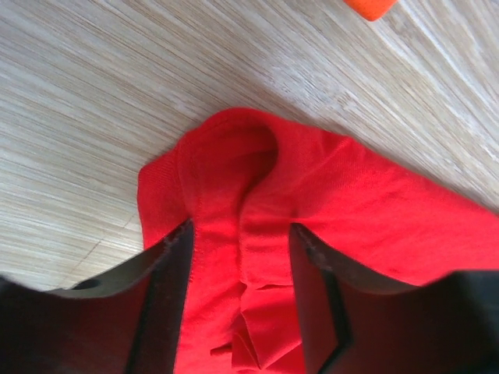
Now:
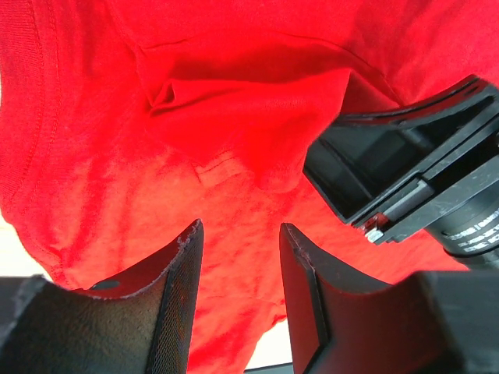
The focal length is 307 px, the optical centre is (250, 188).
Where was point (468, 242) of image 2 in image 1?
out of view
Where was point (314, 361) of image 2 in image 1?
on the gripper
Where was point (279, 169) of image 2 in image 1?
moved
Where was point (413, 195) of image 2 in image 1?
out of view
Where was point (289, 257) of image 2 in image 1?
on the gripper
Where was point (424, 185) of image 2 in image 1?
out of view
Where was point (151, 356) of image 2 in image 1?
on the gripper
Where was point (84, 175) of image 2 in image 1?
hidden
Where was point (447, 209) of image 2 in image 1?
out of view
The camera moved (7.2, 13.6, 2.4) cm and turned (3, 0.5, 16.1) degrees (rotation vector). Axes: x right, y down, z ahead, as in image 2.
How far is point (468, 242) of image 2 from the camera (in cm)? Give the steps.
Match in image 1: out of view, so can't triangulate
Estimated depth ≈ 16.1 cm
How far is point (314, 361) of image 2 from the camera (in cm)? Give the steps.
Match in image 1: it moves with the camera, so can't triangulate
Estimated depth ≈ 7.8 cm
